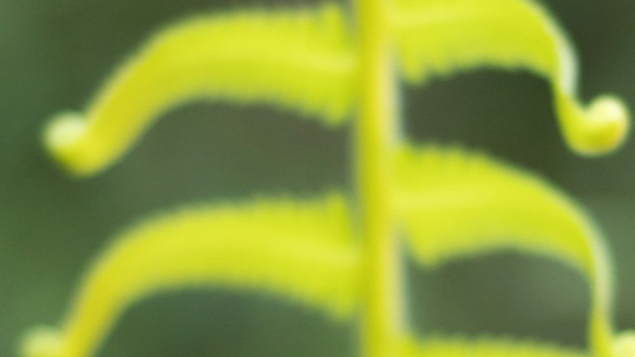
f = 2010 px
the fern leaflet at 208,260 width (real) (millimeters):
8
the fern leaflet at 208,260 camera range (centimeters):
18.9
